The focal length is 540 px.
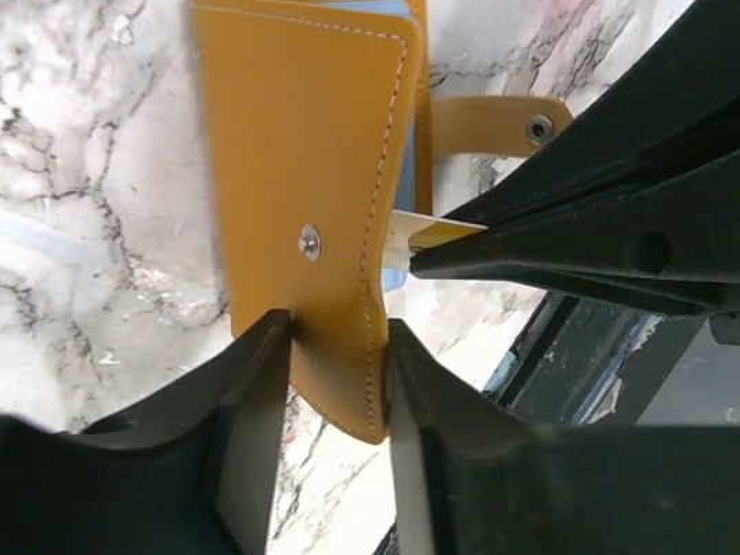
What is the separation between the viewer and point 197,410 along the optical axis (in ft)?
0.266

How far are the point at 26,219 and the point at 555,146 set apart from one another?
14.1 centimetres

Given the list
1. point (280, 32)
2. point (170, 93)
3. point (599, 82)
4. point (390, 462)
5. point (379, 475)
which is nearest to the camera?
point (390, 462)

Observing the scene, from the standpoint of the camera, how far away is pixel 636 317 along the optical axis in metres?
0.321

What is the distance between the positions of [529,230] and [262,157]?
6.8 cm

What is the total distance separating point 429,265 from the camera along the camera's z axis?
0.155 m

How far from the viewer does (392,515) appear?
0.083m

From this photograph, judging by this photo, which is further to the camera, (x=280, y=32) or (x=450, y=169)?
(x=450, y=169)

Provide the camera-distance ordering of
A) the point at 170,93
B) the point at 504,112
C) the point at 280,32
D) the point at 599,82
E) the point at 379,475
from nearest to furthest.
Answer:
the point at 280,32
the point at 170,93
the point at 504,112
the point at 599,82
the point at 379,475

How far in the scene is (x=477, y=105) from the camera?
0.183m

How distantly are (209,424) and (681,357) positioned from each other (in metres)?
0.368

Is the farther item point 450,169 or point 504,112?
point 450,169

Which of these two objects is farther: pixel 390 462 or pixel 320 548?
pixel 320 548

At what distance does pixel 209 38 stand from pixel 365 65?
0.060 meters

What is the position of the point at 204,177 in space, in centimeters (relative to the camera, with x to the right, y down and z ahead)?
(-5.2, -3.1, 16.9)

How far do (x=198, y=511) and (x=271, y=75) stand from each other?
96mm

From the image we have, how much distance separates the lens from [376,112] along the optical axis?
104 mm

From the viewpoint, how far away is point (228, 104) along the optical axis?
142 millimetres

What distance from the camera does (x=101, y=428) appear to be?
0.239 ft

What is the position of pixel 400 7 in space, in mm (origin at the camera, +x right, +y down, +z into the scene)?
(9, -84, 166)

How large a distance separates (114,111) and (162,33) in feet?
0.084

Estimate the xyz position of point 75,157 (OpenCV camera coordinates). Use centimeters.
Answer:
(-8.3, -3.4, 14.9)

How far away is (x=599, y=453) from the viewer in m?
0.033
